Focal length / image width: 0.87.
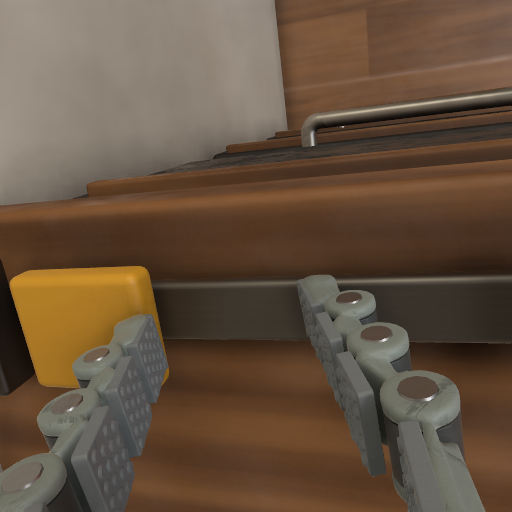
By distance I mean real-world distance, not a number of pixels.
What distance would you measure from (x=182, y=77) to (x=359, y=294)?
47.0 cm

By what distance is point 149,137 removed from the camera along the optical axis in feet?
1.480

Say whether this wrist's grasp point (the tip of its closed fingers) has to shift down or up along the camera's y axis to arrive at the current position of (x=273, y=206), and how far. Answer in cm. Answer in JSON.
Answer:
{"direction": "up", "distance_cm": 4.9}

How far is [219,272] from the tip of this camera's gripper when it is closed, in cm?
4.8

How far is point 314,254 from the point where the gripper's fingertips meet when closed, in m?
0.052

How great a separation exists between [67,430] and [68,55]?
31.9cm

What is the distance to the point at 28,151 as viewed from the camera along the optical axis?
297 mm

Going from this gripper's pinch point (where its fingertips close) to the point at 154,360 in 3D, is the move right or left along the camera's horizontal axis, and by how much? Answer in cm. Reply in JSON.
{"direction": "left", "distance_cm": 2.6}

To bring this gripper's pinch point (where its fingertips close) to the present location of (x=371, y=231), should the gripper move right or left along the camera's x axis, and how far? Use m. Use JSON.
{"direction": "right", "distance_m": 0.051}

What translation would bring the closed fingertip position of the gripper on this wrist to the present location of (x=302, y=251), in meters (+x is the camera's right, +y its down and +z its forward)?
(0.026, -0.032, 0.029)

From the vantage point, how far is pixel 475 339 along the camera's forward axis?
156 mm

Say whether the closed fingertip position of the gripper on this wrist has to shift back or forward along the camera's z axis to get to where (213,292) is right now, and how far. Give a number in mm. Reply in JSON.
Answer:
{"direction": "forward", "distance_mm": 31}

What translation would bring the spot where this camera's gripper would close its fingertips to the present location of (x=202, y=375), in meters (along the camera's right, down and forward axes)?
(-0.017, 0.025, 0.061)

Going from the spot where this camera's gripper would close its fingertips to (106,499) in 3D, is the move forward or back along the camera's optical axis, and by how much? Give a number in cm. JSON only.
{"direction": "back", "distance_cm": 4.9}

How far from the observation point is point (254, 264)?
182 mm

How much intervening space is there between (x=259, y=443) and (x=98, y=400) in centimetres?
11.9

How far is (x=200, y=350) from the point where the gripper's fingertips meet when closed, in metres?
0.060

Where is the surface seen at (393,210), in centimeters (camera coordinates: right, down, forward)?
(5.0, -1.6, 16.1)

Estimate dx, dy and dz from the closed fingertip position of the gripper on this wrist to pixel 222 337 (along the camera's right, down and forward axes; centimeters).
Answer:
(-0.6, 0.3, 3.7)

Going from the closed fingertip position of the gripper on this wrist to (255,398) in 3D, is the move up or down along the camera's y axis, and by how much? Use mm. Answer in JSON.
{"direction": "down", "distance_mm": 35}
